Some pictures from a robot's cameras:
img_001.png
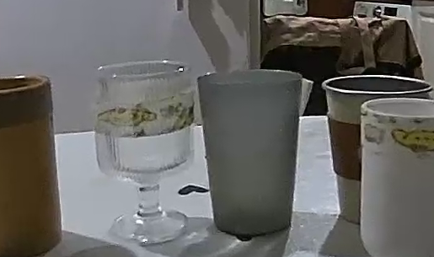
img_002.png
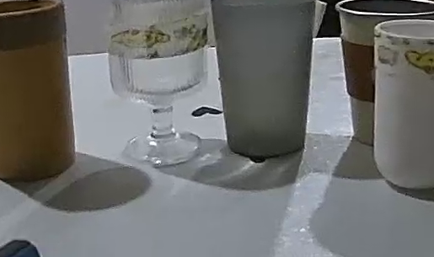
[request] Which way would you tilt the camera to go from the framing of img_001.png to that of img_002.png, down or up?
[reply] Down
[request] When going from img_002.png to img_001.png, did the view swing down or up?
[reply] Up
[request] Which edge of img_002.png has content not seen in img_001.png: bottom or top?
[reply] Bottom
